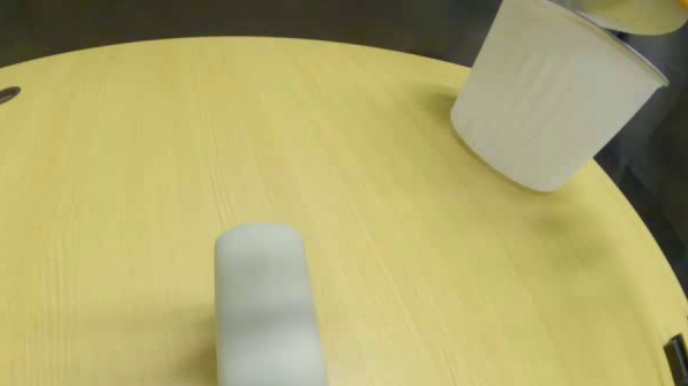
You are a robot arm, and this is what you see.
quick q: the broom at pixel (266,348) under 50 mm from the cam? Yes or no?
no
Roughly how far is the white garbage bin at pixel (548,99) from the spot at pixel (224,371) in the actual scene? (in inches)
17.3 in
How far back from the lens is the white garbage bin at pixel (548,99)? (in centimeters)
37.6 cm
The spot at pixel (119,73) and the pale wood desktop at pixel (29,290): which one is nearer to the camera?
the pale wood desktop at pixel (29,290)
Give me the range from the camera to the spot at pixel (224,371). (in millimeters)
107 mm
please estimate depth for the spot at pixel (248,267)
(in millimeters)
134 mm
